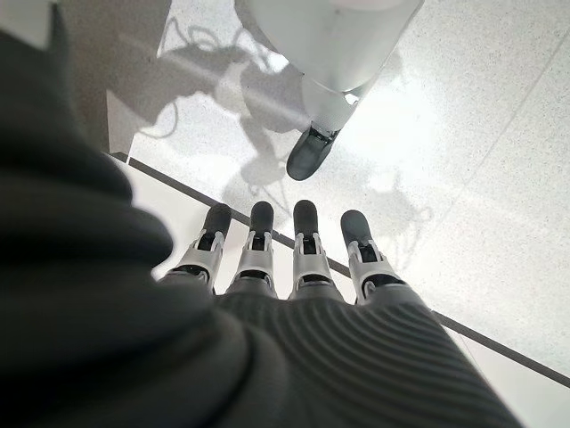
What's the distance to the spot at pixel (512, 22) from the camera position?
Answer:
41.7 cm
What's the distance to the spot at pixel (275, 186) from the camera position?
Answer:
55.6 cm
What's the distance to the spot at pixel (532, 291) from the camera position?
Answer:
50.6 cm
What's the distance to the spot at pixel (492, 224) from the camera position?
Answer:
50.2 cm
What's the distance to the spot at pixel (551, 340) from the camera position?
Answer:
50.3 cm
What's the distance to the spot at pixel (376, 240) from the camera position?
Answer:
54.9 cm
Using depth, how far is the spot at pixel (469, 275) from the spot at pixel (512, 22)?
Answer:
44.7 cm
